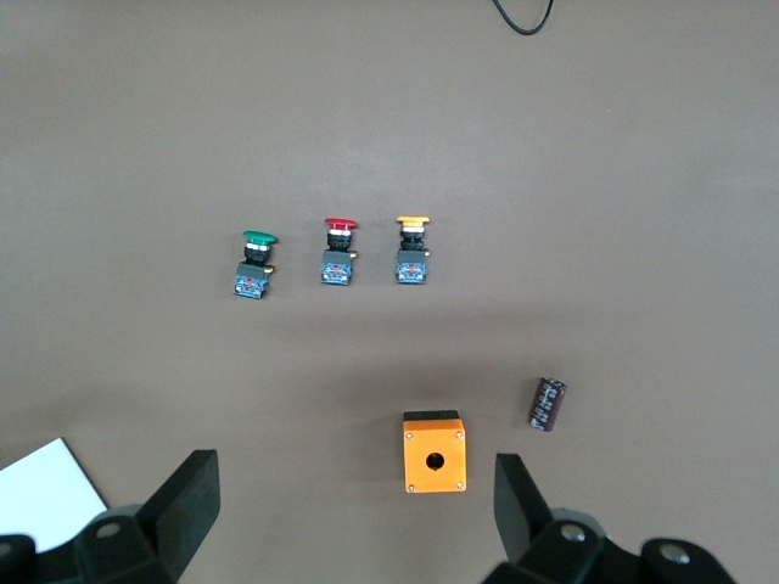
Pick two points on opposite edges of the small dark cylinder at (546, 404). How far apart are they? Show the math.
Actual size ≈ 6.6 cm
Opposite edges: (538, 429), (554, 380)
Size in the image = √((554 − 538)² + (429 − 380)²) = 52 px
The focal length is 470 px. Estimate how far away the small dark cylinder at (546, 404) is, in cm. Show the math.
Depth = focal length × actual size / size in the image = 470 × 6.6 / 52 = 59.7 cm
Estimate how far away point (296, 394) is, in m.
0.612
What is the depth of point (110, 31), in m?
0.557
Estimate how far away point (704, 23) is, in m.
0.551
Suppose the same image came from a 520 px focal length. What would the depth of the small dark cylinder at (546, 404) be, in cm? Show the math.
Depth = focal length × actual size / size in the image = 520 × 6.6 / 52 = 66.0 cm
